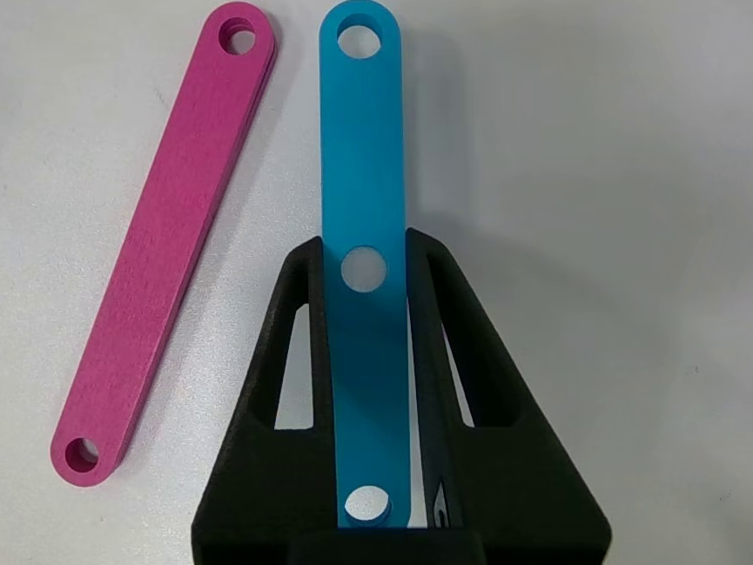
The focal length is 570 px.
I need the length of the pink strip at pixel [225, 77]. Tell me briefly. Answer: 126 millimeters.
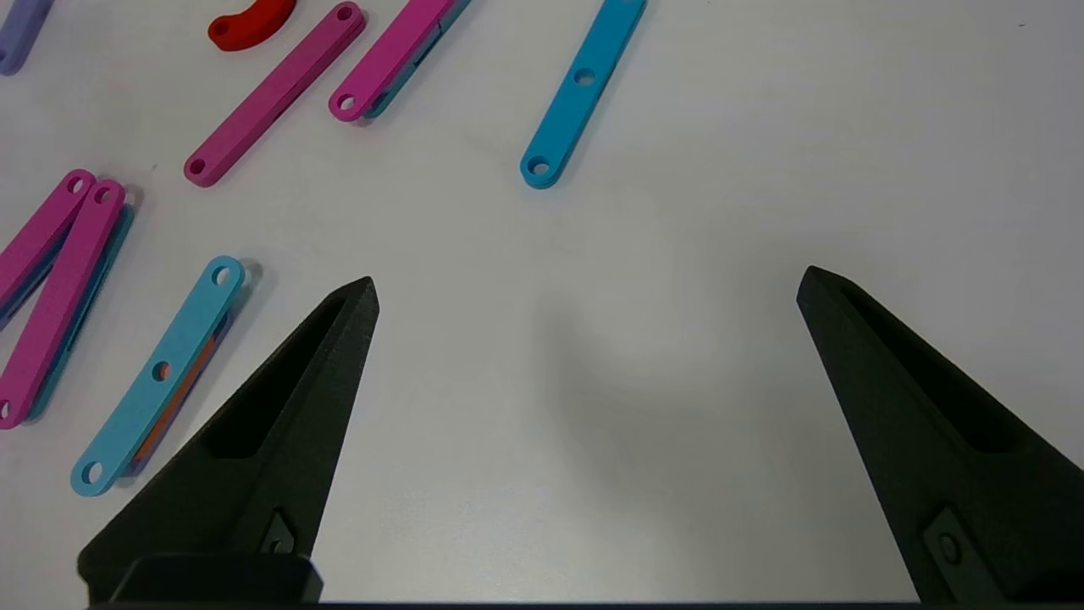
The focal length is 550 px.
I need the length of the blue strip at pixel [129, 424]. Tell me briefly. Answer: 117 millimeters.
